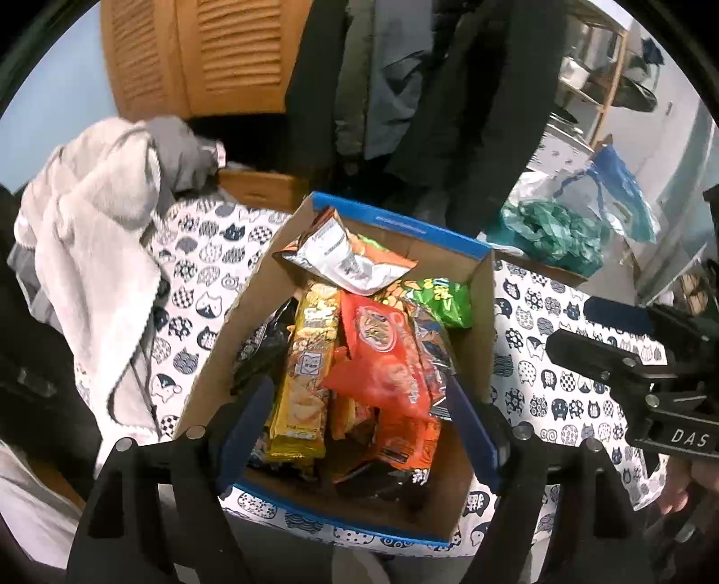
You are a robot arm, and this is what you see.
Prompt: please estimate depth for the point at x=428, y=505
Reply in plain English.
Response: Along the camera's viewing axis, the point at x=428, y=505 is 0.204 m out.

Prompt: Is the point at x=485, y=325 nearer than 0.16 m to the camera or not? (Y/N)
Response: N

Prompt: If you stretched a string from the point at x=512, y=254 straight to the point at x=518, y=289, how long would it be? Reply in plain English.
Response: The distance of the point at x=512, y=254 from the point at x=518, y=289 is about 0.163 m.

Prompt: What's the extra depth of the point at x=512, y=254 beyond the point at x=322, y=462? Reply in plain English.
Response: Behind the point at x=322, y=462, at a greater camera distance, sits the point at x=512, y=254, by 0.281 m.

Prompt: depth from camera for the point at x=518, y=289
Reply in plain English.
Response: In camera coordinates, the point at x=518, y=289 has a depth of 0.393 m.

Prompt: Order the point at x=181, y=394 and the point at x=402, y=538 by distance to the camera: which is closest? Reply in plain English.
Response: When the point at x=181, y=394 and the point at x=402, y=538 are compared by distance to the camera, the closer is the point at x=402, y=538.

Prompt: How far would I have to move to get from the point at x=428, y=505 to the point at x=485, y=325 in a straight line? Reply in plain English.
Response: In the real scene, the point at x=428, y=505 and the point at x=485, y=325 are separated by 0.187 m, point to point.

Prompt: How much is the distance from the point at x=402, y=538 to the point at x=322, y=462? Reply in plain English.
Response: The point at x=322, y=462 lies at a distance from the point at x=402, y=538 of about 0.119 m.

